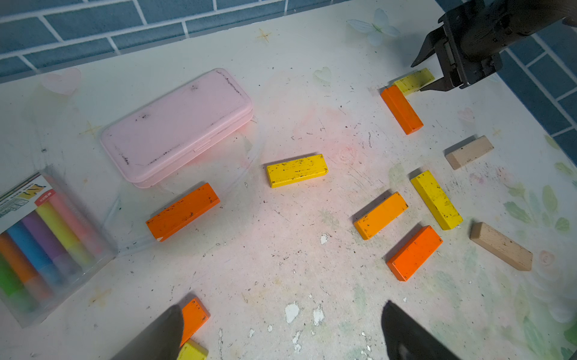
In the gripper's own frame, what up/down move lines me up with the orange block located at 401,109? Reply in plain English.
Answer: The gripper's vertical error to the orange block located at 401,109, expressed in its own frame, is 4.8 centimetres up.
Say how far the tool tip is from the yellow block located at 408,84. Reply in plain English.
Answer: roughly 43.6 centimetres
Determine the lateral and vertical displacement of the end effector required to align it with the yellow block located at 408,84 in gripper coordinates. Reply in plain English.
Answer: The gripper should go 23.5 centimetres right and 8.5 centimetres up.
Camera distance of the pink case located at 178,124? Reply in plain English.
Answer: The depth is 27.7 centimetres.
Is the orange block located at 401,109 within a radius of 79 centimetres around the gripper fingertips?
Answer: Yep.
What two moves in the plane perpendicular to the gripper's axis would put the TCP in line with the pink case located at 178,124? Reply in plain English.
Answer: The in-plane displacement from the gripper axis to the pink case located at 178,124 amounts to 14.2 centimetres left and 3.9 centimetres up.
